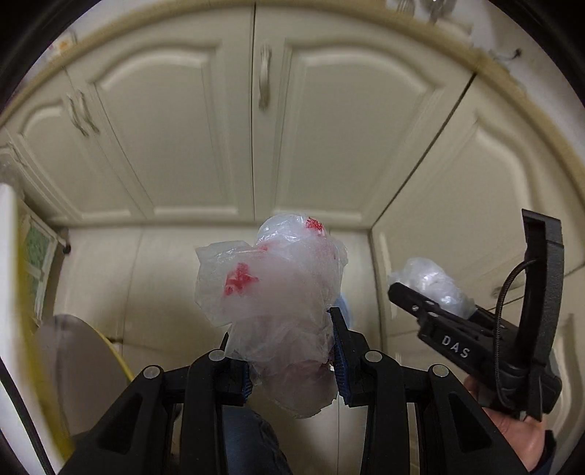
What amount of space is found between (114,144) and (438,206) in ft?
2.806

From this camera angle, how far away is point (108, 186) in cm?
54.9

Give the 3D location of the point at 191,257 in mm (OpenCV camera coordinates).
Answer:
(-374, -12, 804)

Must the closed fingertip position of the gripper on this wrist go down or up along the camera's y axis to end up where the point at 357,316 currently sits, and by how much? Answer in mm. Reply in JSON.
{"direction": "down", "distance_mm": 159}

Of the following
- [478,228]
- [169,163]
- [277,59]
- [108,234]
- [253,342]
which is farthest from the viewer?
[108,234]

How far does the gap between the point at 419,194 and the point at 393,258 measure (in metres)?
0.265

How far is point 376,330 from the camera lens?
2.525ft

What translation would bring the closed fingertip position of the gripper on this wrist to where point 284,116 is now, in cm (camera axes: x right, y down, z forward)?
(-2.3, -34.1, 30.9)

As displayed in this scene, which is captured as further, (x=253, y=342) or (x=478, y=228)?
(x=478, y=228)

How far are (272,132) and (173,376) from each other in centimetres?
52.8

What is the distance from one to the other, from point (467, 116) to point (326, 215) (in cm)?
55.6

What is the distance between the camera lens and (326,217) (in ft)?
2.656

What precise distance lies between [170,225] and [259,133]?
563 millimetres

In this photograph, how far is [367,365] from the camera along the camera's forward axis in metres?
0.074

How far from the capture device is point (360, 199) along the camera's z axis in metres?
0.737

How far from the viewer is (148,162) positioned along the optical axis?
1.663 ft

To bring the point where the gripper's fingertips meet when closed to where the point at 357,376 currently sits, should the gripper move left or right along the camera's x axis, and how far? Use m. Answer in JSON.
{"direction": "right", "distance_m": 0.022}

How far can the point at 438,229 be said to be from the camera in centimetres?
54.1

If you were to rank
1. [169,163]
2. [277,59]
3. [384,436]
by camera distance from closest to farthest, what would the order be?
[384,436]
[277,59]
[169,163]

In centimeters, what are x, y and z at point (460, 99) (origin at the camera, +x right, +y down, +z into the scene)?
(37.7, -36.7, 34.2)

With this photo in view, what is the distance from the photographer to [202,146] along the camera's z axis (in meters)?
0.494

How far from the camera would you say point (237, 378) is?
0.074 meters

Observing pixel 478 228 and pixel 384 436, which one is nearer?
pixel 384 436

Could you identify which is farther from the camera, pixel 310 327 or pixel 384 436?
pixel 310 327

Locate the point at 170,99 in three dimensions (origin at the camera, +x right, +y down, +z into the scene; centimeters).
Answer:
(-25.4, -33.0, 35.1)

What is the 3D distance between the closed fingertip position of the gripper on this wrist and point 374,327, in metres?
0.726

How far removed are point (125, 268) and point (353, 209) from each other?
2.883 ft
